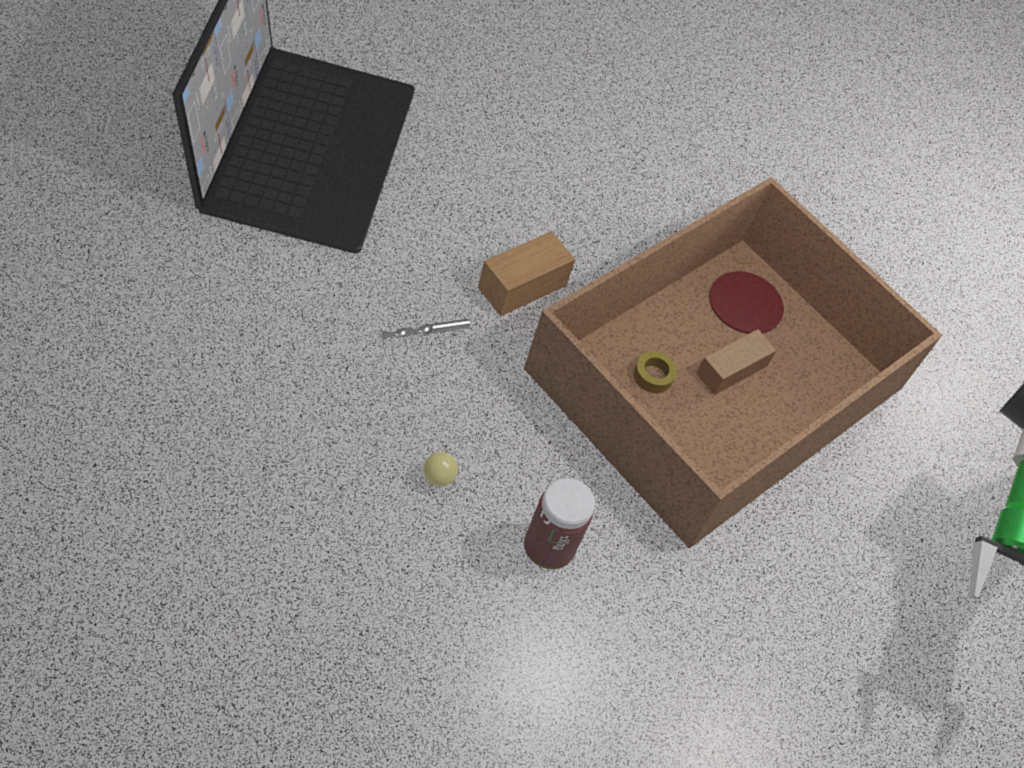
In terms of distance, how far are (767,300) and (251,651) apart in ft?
2.670

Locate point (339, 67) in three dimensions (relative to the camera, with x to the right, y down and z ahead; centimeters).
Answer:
(-24.0, -44.0, 184.1)

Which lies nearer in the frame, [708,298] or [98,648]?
[98,648]

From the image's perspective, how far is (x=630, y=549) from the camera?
59.62 inches

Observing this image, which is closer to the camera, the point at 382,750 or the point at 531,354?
the point at 382,750

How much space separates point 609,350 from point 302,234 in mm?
413

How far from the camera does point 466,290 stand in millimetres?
1679

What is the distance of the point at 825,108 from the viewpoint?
199.0 centimetres

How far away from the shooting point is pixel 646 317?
1.703 metres

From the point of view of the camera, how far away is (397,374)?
1590mm

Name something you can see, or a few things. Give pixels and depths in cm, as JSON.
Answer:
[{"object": "block", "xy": [525, 273], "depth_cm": 164.1}]

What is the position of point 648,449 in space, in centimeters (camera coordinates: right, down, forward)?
(15.4, 7.4, 149.5)

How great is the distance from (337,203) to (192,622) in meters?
0.592

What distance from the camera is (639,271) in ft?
5.333

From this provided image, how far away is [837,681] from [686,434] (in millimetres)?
339

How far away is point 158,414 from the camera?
4.931ft

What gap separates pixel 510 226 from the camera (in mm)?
1751

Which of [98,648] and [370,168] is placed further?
[370,168]
